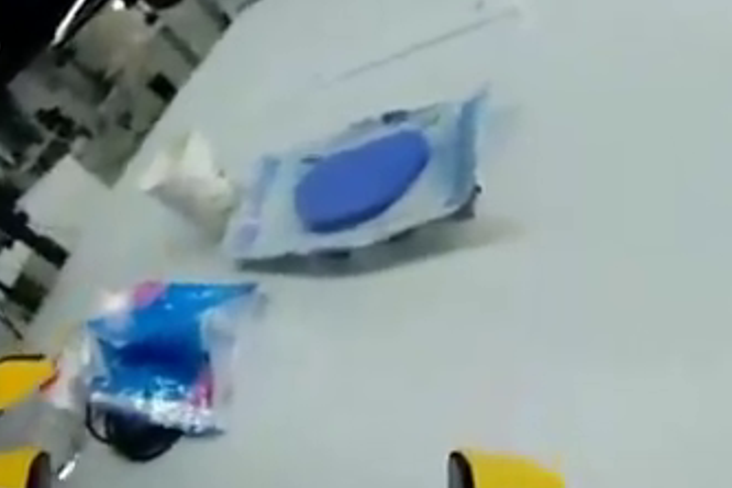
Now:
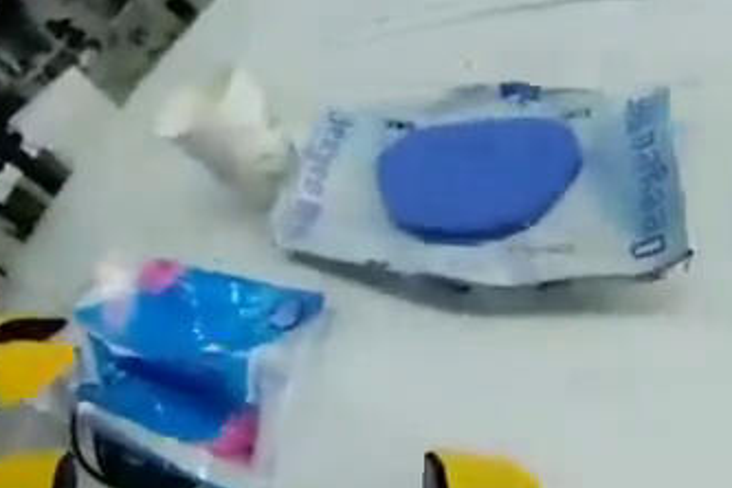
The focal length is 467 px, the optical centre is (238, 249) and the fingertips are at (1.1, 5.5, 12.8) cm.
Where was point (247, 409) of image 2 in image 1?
[204, 361]
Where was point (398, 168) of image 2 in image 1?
[309, 188]
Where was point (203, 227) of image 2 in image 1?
[177, 259]
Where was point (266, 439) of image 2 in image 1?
[223, 384]
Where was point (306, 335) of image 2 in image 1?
[247, 309]
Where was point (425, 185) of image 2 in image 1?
[325, 195]
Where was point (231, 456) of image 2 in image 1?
[199, 401]
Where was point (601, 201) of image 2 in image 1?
[435, 176]
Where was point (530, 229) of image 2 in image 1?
[391, 207]
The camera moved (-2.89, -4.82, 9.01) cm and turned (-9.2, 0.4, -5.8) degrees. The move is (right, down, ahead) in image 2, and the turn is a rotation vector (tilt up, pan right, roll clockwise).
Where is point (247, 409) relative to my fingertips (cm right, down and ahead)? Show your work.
Match in image 1: (204, 361)
Lens distortion: small
Without the rotation = (204, 361) rotated by (9.2, -0.4, 5.8) degrees = (194, 280)
Parallax in y = 280 - 409 = -129 px
Pixels from centre = 280 - 249 = 31 px
Depth = (focal length * move down - pixels from centre * move ahead) / parallax = (467 * (-4.82) - 31 * 9.01) / (-129) = (-2250.94 - 279.31) / (-129) = -2530.25 / (-129) = 19.6 cm
Right of the camera: about 0.4 cm
Down from the camera: about 7.1 cm
Offset = (right, down, depth) - fingertips = (0.4, 7.1, 19.6) - (1.1, 5.5, 12.8) = (-0.7, 1.6, 6.8) cm
Between the fingers? no
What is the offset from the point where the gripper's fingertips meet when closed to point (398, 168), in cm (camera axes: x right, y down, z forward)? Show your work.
Match in image 1: (309, 188)
Lens distortion: too large to triangulate
Depth by eye: about 22.9 cm
Right of the camera: about 8.3 cm
Down from the camera: about -4.2 cm
Offset = (right, down, depth) - fingertips = (8.3, -4.2, 22.9) - (1.1, 5.5, 12.8) = (7.2, -9.7, 10.1) cm
Between the fingers? no
